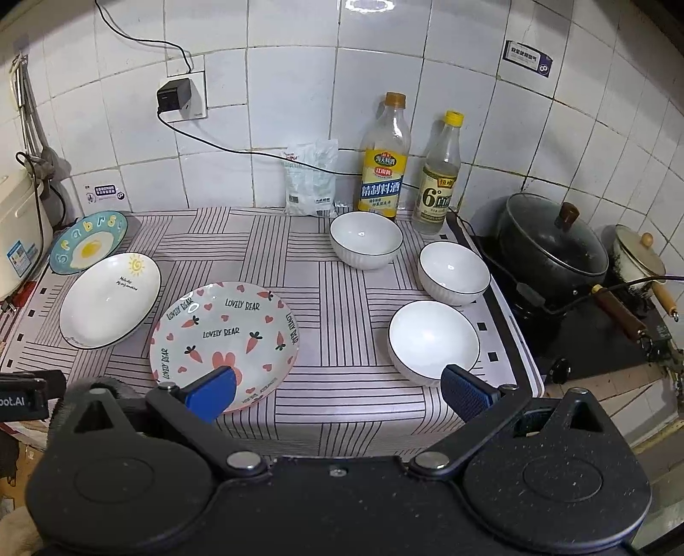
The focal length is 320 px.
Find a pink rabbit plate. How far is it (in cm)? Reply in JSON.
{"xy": [225, 340], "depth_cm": 41.0}
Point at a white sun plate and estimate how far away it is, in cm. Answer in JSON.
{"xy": [110, 300], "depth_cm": 44.2}
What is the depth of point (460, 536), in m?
0.037
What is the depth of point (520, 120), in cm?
51.2
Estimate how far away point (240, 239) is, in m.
0.566
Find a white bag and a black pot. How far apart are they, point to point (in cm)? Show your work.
White bag: at (310, 180), depth ~ 56.0 cm
Black pot: at (551, 244), depth ~ 53.7 cm
Gap across the image ~ 49.8 cm
Depth gap = 56.0 - 53.7 = 2.3 cm
Distance = sqrt(gap across the image**2 + depth gap**2) = sqrt(49.8**2 + 2.3**2) = 49.9 cm
